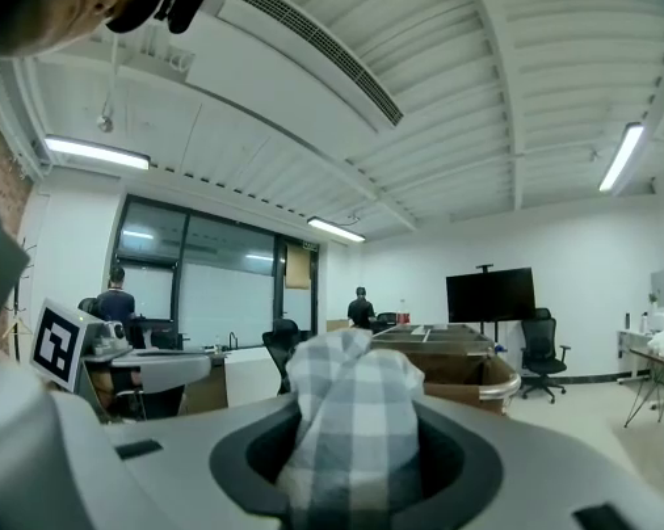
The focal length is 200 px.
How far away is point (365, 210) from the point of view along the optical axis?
328.7 cm

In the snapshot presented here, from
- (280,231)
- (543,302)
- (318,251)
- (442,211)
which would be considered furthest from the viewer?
(318,251)

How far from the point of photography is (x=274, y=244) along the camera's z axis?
3715 mm

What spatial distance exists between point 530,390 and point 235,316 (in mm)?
4373

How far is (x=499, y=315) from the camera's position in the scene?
6.738 feet

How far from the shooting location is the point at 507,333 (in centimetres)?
204.5

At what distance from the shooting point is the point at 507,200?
2.435m

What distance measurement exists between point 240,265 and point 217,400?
2.171m

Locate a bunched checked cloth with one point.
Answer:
(356, 387)

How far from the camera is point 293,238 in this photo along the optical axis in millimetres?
3939

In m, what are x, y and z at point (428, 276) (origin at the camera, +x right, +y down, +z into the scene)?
(1.690, 0.174, 3.216)

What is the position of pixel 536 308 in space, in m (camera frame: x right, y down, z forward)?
(2.675, 0.515, 1.767)

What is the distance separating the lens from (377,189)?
265.6 centimetres

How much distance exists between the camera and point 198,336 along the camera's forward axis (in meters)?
2.580

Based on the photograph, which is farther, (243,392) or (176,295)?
(176,295)

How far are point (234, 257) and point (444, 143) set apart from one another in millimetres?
3327

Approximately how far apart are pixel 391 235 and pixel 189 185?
3.538 metres

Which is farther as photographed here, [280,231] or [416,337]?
[280,231]
